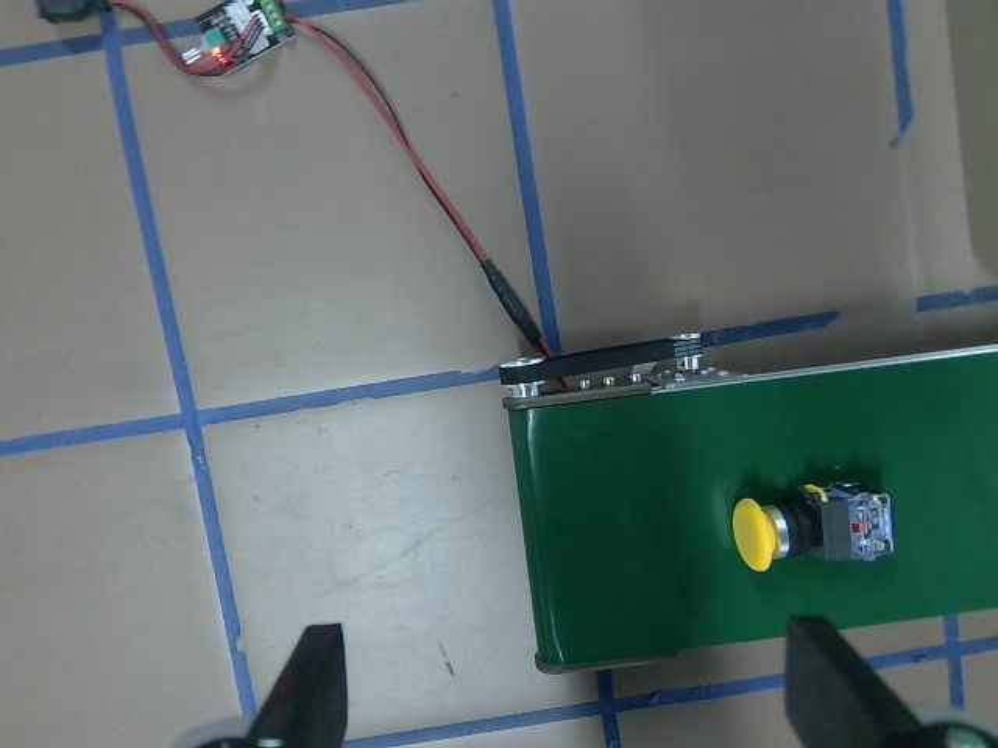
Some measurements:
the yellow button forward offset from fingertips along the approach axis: 23 centimetres
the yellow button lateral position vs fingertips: right by 13 centimetres
